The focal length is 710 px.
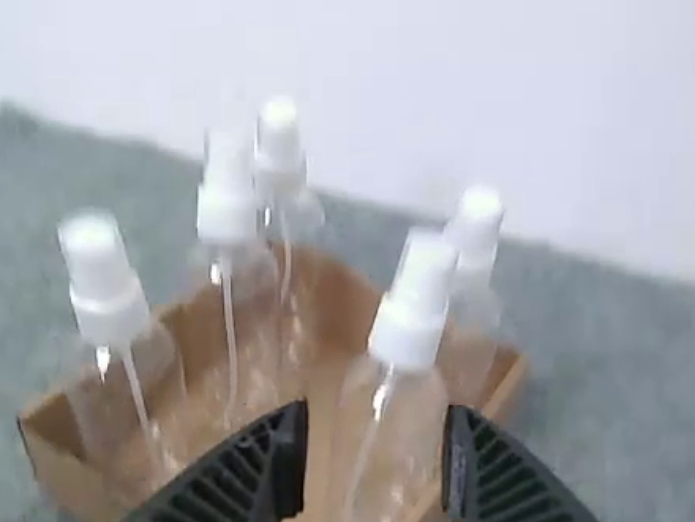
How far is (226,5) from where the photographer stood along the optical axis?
0.558m

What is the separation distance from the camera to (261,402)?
0.358m

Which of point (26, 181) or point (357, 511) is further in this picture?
point (26, 181)

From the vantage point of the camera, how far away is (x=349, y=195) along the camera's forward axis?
622mm

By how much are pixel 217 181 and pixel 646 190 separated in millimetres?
358

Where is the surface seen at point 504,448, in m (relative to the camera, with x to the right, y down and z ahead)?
(0.025, 0.029, 0.110)

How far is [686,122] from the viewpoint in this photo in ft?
1.611

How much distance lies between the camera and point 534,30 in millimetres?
492

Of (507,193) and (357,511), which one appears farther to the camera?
(507,193)

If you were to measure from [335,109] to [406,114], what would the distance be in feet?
0.194

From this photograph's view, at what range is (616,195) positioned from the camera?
1.774 feet

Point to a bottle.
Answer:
[392, 402]

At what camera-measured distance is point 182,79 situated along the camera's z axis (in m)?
0.611

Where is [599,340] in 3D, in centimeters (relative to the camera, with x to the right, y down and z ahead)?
(14.0, 4.4, 38.9)

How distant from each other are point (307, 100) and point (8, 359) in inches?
11.55

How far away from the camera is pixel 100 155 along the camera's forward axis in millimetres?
623

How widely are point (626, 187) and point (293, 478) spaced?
482 mm
